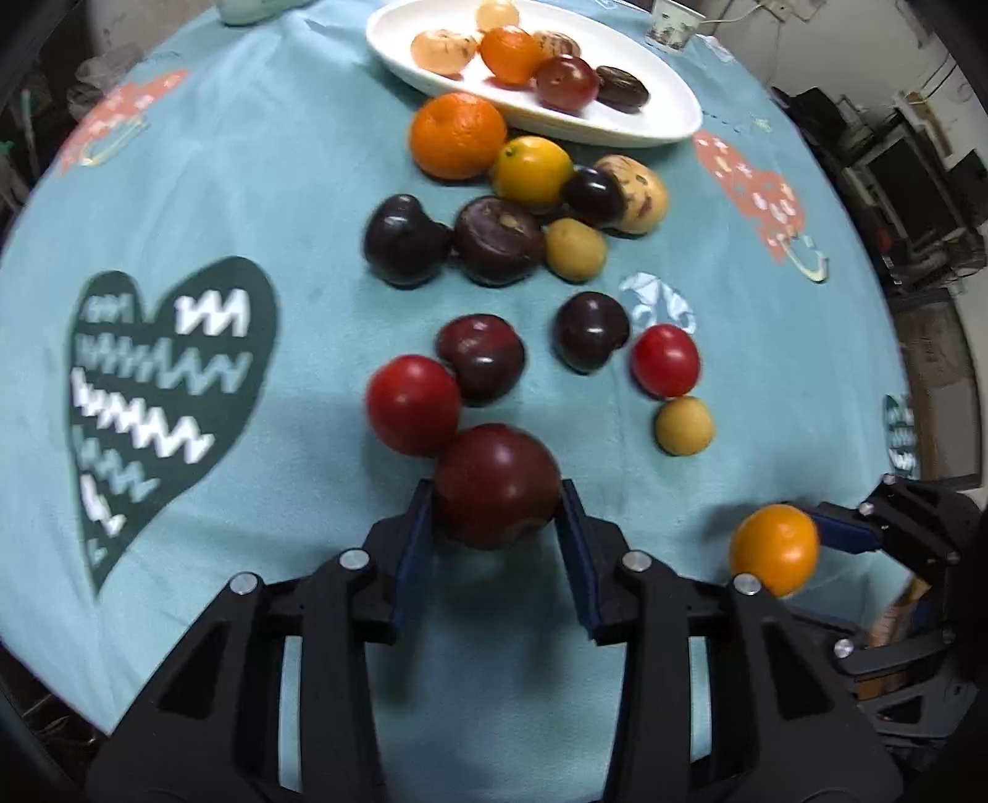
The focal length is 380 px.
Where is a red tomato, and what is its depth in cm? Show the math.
Pixel: (413, 397)
Edge pixels: (403, 454), (421, 356)
Size in the image = √((421 - 403)² + (454 - 356)²) = 100 px
Real size ≈ 3.1 cm
Depth = focal length × real size / size in the image = 380 × 3.1 / 100 = 11.8 cm
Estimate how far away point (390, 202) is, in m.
0.125
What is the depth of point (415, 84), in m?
0.155
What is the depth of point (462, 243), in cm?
13.7
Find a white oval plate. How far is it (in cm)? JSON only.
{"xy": [670, 115], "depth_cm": 21.1}
